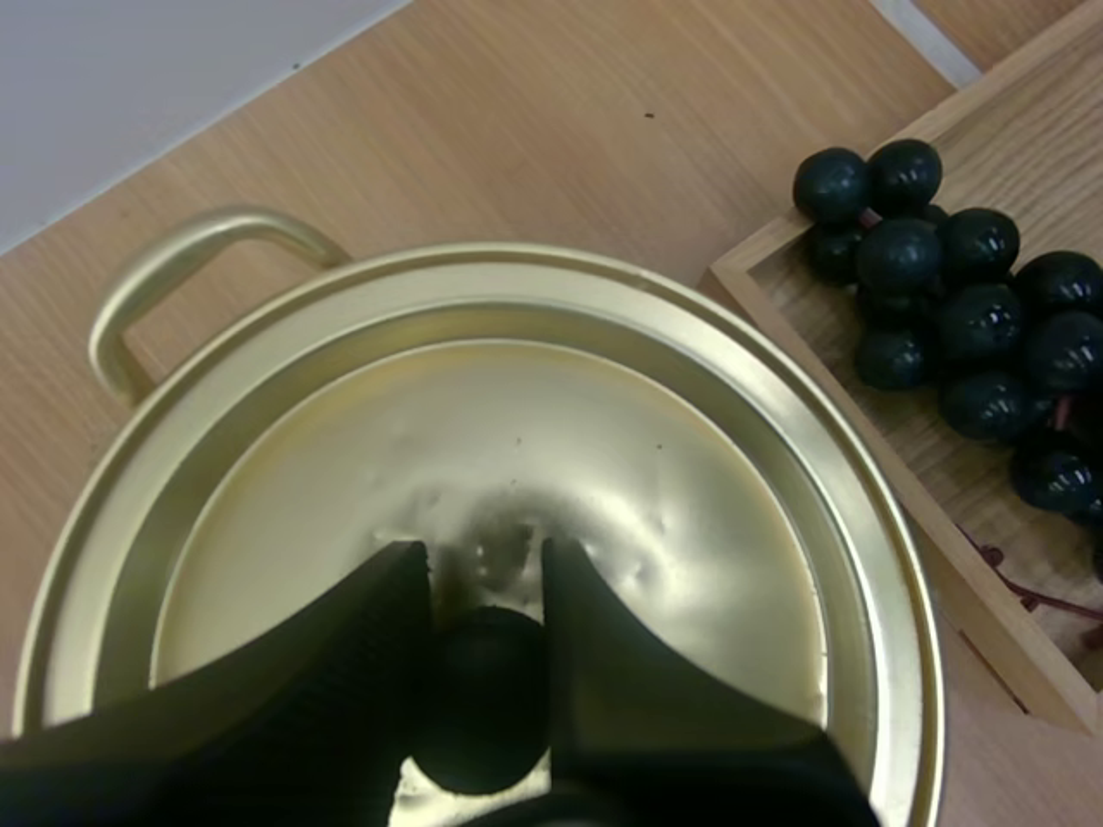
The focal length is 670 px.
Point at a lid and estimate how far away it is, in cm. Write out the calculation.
Location: (473, 400)
Opposite edges: (100, 468), (913, 557)
Size in the image = √((913 - 100)² + (557 - 468)²) = 818 px
Physical size ≈ 16.2 cm
Distance = focal length · physical size / size in the image = 670 · 16.2 / 818 = 13.3 cm
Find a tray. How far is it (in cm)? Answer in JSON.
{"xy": [1017, 136], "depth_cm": 22.3}
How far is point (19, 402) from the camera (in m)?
0.21
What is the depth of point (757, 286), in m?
0.20
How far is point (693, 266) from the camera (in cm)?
22.3
